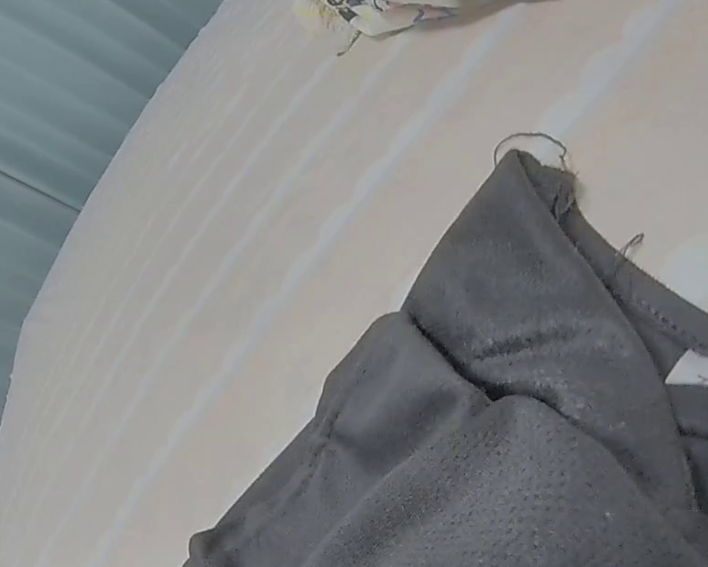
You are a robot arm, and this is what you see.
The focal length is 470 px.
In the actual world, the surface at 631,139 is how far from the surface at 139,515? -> Approx. 30.4 cm
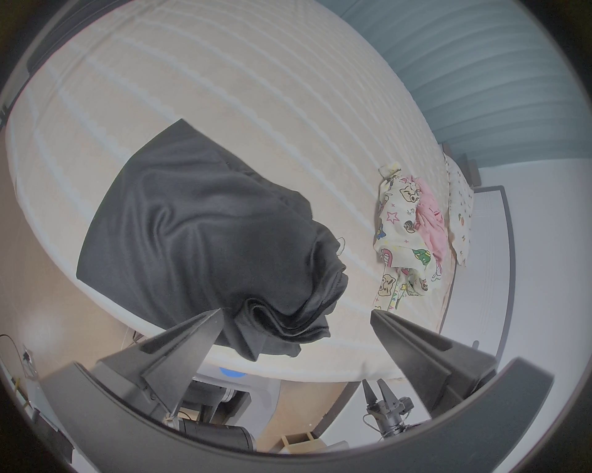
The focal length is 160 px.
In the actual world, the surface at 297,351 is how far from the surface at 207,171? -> Approx. 26.2 cm
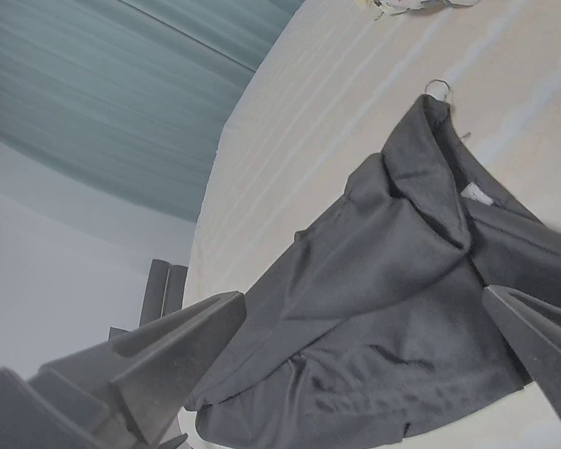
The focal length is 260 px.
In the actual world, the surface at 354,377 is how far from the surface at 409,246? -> Approx. 9.3 cm
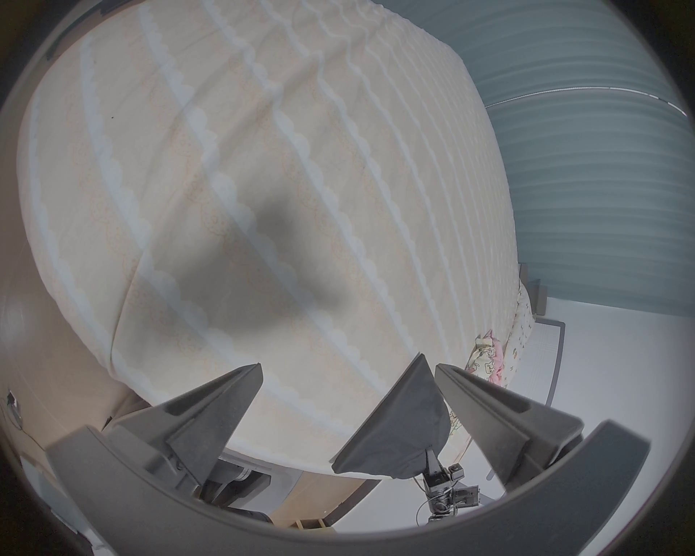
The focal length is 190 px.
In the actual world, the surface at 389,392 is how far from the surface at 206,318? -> Approx. 26.0 cm
